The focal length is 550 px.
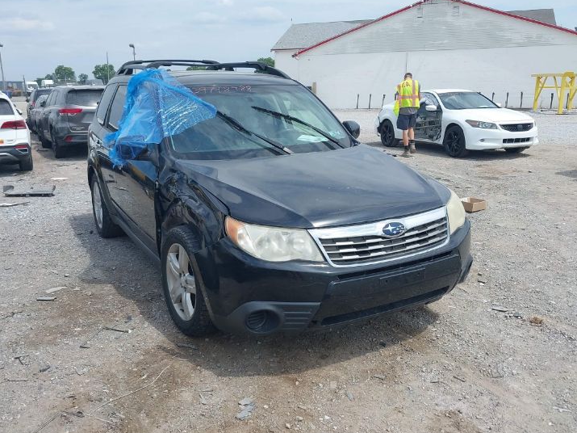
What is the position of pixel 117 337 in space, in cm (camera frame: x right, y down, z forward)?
(-123, 87, 398)

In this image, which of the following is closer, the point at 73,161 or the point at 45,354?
the point at 45,354

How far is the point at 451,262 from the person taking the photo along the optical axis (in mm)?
3542

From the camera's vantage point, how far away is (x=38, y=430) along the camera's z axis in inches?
115

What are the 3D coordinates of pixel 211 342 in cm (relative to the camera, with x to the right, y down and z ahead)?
(-53, 87, 383)

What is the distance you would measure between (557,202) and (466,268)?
487cm

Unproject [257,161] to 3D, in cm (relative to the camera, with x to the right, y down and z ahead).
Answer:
(-23, -41, 407)

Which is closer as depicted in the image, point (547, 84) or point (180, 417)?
point (180, 417)

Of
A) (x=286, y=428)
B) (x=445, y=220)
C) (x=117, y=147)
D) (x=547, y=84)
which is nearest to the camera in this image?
(x=286, y=428)

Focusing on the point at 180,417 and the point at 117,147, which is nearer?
the point at 180,417

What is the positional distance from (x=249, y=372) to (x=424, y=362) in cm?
113

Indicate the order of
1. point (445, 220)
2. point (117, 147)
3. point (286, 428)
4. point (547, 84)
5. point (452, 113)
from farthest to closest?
point (547, 84)
point (452, 113)
point (117, 147)
point (445, 220)
point (286, 428)

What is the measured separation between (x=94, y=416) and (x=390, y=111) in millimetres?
12177

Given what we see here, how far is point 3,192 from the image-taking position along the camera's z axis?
9.33 metres

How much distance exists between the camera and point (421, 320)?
416 centimetres

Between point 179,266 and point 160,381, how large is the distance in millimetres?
785

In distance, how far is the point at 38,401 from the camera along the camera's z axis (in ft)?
10.5

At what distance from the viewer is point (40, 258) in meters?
5.78

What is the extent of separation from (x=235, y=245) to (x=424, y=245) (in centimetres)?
119

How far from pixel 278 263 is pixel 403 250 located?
2.60 ft

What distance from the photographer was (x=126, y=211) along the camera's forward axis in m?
5.21

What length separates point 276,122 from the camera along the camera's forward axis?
4656mm

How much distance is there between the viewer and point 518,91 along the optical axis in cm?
3366
